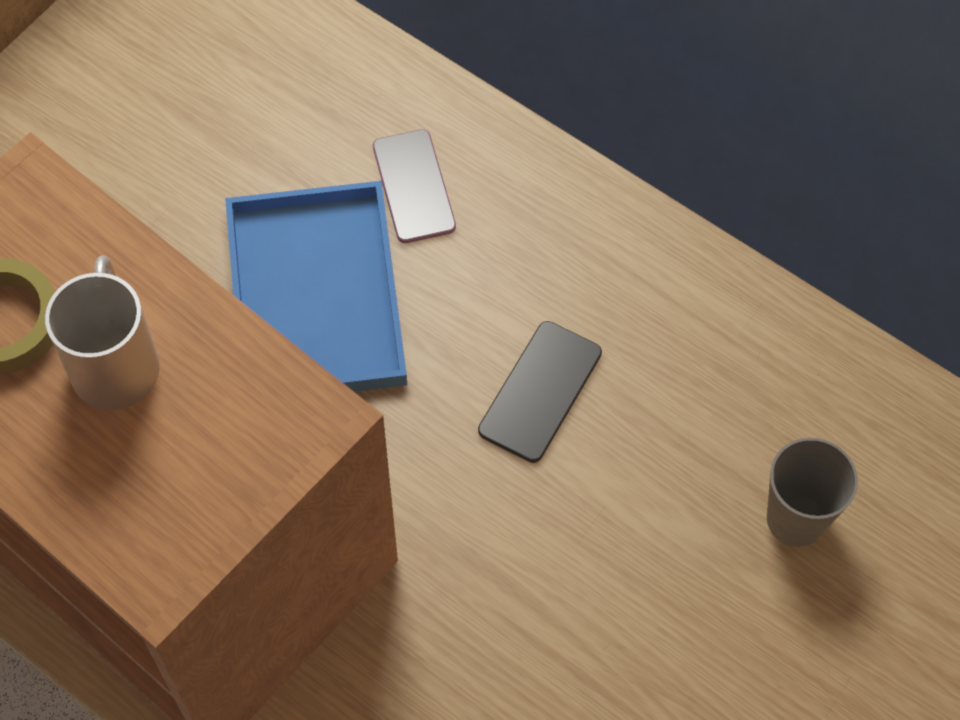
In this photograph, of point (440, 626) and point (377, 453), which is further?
point (440, 626)

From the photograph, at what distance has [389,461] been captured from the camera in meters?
1.947

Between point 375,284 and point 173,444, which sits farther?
point 375,284

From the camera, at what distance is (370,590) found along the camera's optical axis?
6.171 ft

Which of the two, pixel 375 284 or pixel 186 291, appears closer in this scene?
pixel 186 291

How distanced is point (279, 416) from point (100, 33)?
2.698 feet

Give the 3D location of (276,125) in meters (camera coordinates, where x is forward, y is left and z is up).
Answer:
(2.138, 0.240, 0.277)

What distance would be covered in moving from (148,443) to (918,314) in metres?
1.150

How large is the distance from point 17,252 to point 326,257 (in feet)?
1.588

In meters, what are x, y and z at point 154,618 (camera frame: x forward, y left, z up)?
(1.485, 0.267, -0.212)

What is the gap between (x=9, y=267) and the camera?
1603 mm

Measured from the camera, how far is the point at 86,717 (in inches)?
103.65

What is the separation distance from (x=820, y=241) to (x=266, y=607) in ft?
3.331

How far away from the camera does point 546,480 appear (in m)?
1.938

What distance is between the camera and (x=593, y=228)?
2078mm

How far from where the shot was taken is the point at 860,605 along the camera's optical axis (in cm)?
187.8

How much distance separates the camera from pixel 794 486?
1.915 m
